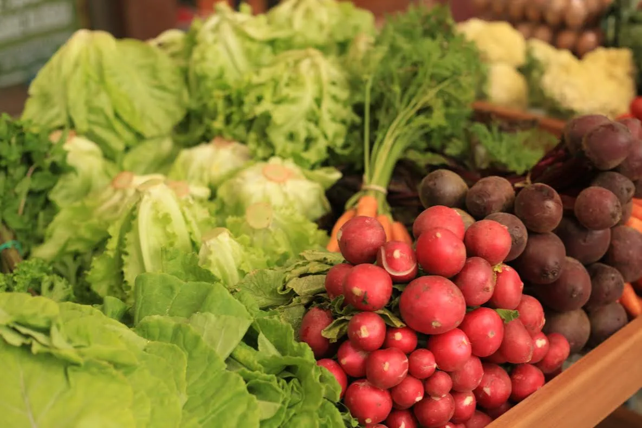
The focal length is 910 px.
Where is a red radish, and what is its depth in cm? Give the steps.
Position in the image: (432, 305)
Edges: (400, 300), (465, 309)
Span in pixels = √((465 - 400)² + (309 - 300)²) = 66 px
Real span ≈ 5.3 cm
Distance from the camera = focal length × real span / span in pixels = 910 × 5.3 / 66 = 73.1 cm
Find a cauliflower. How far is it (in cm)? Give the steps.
Position in the image: (585, 79)
Edges: (539, 69), (634, 90)
Span in pixels = √((634 - 539)² + (90 - 69)²) = 97 px
Real span ≈ 13.3 cm
Distance from the camera = focal length × real span / span in pixels = 910 × 13.3 / 97 = 124.8 cm
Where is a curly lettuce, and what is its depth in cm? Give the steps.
Position in the image: (278, 188)
Edges: (218, 190), (339, 176)
Span in pixels = √((339 - 218)² + (190 - 176)²) = 122 px
Real span ≈ 13.6 cm
Distance from the camera = focal length × real span / span in pixels = 910 × 13.6 / 122 = 101.4 cm
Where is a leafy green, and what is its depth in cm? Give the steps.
Position in the image: (108, 91)
Edges: (30, 86), (186, 96)
Span in pixels = √((186 - 30)² + (96 - 86)²) = 156 px
Real span ≈ 18.8 cm
Distance from the camera = focal length × real span / span in pixels = 910 × 18.8 / 156 = 109.7 cm
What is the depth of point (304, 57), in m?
1.082
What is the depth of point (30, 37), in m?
1.651
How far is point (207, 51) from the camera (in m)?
1.104
